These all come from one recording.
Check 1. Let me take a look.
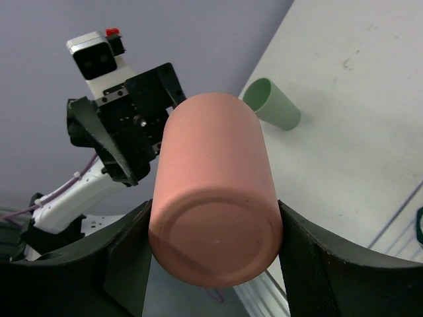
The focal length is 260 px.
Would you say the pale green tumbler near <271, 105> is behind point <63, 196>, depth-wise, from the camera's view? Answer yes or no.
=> yes
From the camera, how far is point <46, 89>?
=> Looks like 63.1 cm.
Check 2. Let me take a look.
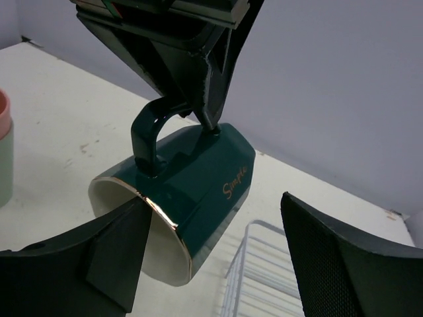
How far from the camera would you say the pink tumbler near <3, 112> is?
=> Somewhere near 26.7 cm.
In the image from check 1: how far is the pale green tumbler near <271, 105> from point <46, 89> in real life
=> ~54.2 cm
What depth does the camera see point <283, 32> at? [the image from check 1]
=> It's about 75.9 cm away.
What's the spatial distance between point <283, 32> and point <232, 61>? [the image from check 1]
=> Around 17.2 cm.
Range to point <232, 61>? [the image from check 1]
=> 80.6 cm.
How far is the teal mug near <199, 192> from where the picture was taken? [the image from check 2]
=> 14.7 cm, roughly.
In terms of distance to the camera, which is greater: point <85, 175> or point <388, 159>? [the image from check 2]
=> Point <388, 159> lies farther out.
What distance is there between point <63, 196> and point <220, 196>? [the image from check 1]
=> The distance is about 45.2 cm.
